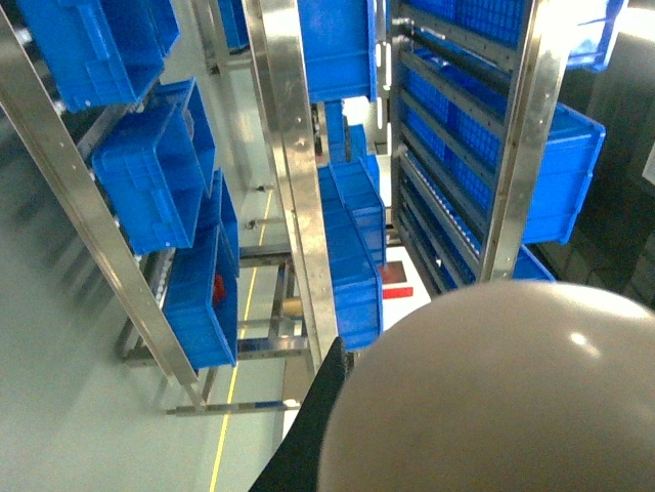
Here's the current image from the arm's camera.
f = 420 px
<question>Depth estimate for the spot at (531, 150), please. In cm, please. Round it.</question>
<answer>about 100 cm</answer>
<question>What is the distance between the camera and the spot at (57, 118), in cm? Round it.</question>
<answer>about 88 cm</answer>
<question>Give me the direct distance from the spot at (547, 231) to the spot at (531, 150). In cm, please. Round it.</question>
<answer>about 29 cm</answer>
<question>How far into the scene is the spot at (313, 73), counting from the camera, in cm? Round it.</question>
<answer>about 87 cm</answer>
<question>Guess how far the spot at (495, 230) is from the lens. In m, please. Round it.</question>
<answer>about 1.20 m</answer>
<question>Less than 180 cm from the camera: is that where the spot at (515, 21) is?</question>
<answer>yes</answer>
